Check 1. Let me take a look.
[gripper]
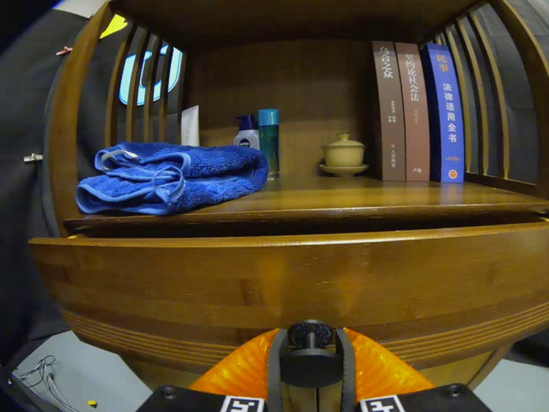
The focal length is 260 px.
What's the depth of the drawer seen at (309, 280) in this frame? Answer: ~136mm
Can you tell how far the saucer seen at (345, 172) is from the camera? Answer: ~418mm
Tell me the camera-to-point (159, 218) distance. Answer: ~198mm
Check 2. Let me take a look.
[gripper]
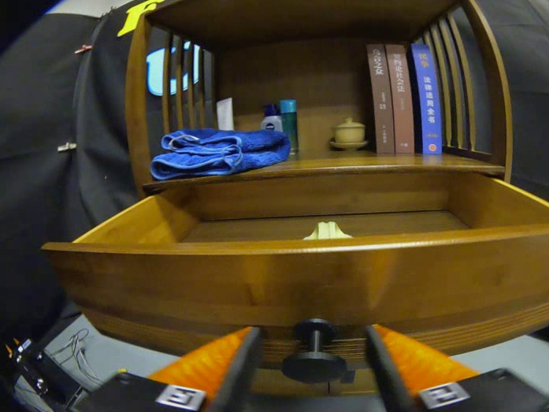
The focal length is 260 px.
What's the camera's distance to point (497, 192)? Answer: ~248mm
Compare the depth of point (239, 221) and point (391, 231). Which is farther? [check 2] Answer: point (239, 221)
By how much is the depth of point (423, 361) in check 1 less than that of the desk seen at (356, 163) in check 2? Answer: 200mm
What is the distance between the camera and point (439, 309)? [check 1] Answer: ~129mm
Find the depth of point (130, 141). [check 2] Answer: ~346mm
